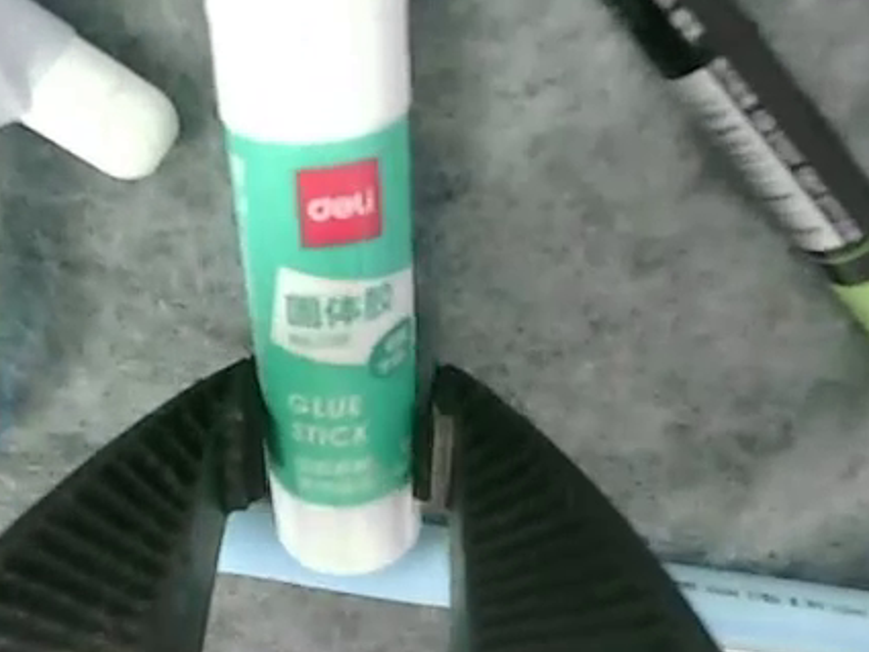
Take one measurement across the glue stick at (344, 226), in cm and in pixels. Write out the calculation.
True size ~ 2.0 cm
Edges: (240, 234), (410, 222)
Size in pixels = sqrt((410 - 240)**2 + (234 - 222)**2) = 170 px
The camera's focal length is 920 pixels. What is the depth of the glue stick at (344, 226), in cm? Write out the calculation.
Distance from the camera = focal length * true size / size in pixels = 920 * 2.0 / 170 = 10.8 cm
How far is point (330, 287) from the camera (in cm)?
10.8
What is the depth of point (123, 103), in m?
0.105
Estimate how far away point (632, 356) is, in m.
0.126
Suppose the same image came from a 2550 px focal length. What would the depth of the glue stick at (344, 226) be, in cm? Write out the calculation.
Distance from the camera = focal length * true size / size in pixels = 2550 * 2.0 / 170 = 30.0 cm
